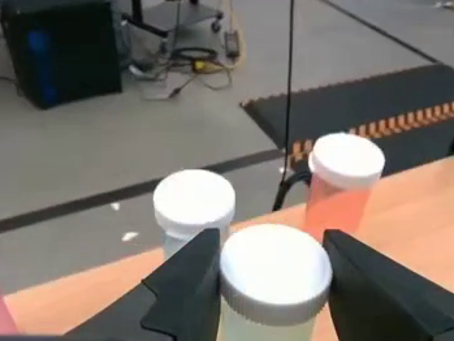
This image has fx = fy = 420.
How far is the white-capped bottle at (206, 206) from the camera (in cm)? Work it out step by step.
True span ≈ 2.6 cm
Edges: (155, 219), (235, 200)
Span in pixels = √((235 - 155)² + (219 - 200)²) = 82 px
Distance = focal length · true span / span in pixels = 420 · 2.6 / 82 = 13.3 cm
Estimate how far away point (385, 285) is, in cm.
7.2
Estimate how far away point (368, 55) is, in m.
2.654
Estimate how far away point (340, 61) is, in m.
2.578
